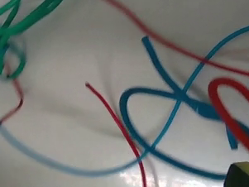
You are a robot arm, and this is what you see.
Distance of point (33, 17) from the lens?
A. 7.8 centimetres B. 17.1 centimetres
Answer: B
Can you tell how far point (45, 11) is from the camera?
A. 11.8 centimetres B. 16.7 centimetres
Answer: B
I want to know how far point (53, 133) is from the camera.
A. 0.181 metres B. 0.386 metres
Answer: A
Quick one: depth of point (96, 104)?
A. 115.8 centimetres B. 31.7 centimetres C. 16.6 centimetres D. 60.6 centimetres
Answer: C
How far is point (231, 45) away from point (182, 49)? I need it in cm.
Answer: 2.0 centimetres
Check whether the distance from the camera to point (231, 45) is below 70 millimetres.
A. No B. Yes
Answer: A
